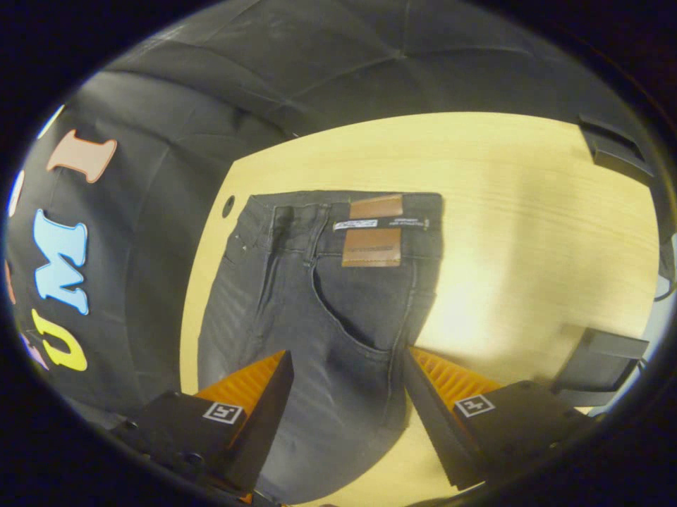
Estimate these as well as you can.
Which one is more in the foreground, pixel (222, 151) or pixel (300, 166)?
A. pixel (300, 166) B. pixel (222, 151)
A
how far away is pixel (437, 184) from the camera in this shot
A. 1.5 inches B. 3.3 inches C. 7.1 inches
C
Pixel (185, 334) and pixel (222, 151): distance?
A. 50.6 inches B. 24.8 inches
B
